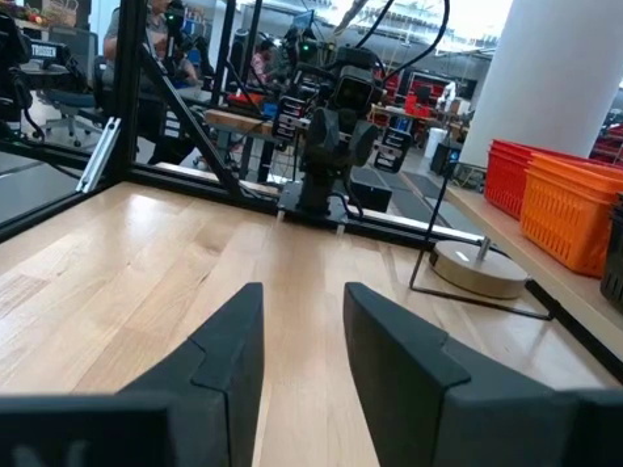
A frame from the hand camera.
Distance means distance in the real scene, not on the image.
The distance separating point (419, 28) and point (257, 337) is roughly 4351 millimeters.
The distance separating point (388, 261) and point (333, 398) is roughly 344 millimeters.
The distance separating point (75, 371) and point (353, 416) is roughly 219 millimeters.
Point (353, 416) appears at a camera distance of 343 millimeters.
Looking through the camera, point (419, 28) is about 3895 millimeters away.
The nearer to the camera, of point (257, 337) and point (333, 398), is point (257, 337).
